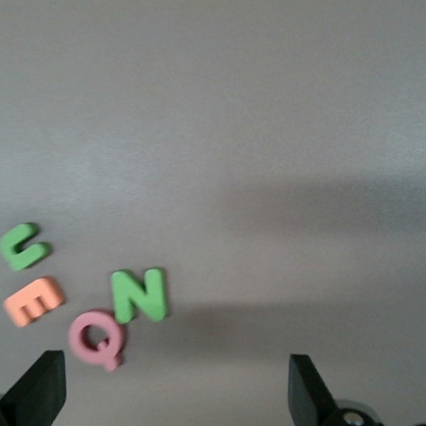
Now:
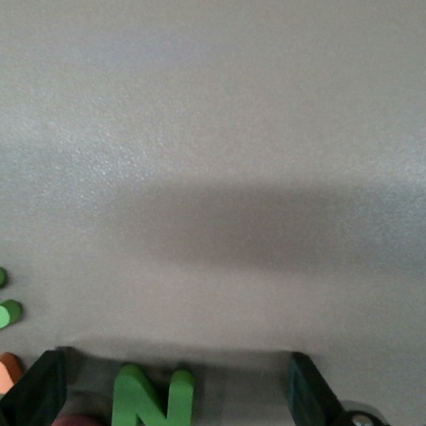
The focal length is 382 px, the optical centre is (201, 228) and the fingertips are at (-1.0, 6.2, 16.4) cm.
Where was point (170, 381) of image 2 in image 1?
[145, 274]
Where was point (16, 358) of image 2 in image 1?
[52, 278]
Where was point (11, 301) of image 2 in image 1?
[42, 242]
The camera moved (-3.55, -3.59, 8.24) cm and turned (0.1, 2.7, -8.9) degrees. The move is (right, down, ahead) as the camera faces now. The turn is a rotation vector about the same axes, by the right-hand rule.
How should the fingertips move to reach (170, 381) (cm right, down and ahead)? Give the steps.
Match in image 1: (145, 274)
Lens distortion: small
With the camera's turn undone = (145, 274) rotated by (-0.1, -2.7, 8.9) degrees = (120, 264)
Parallax in y = 264 - 381 = -117 px
Pixels from centre = 264 - 228 = 36 px
Depth = (focal length * move down - pixels from centre * move ahead) / parallax = (382 * (-3.59) - 36 * 8.24) / (-117) = (-1371.38 - 296.64) / (-117) = -1668.02 / (-117) = 14.3 cm
Right of the camera = (x - centre x) * depth / focal length = (170 - 201) * 14.3 / 382 = -1.2 cm
Down from the camera = (y - centre y) * depth / focal length = (381 - 228) * 14.3 / 382 = 5.7 cm
From the fingertips = (right, down, depth) - fingertips = (-1.2, 5.7, 14.3) - (-1.0, 6.2, 16.4) = (-0.2, -0.5, -2.1) cm
Would closing now pinch that exact spot? yes
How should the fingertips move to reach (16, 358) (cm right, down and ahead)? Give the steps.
Match in image 1: (52, 278)
Lens distortion: small
With the camera's turn undone = (52, 278) rotated by (-0.1, -2.7, 8.9) degrees = (25, 254)
Parallax in y = 254 - 358 = -104 px
Pixels from centre = 254 - 228 = 26 px
Depth = (focal length * move down - pixels from centre * move ahead) / parallax = (382 * (-3.59) - 26 * 8.24) / (-104) = (-1371.38 - 214.24) / (-104) = -1585.62 / (-104) = 15.2 cm
Right of the camera ~ -7.5 cm
Down from the camera ~ 5.3 cm
From the fingertips = (right, down, depth) - fingertips = (-7.5, 5.3, 15.2) - (-1.0, 6.2, 16.4) = (-6.5, -0.9, -1.2) cm
Would closing now pinch that exact spot? no
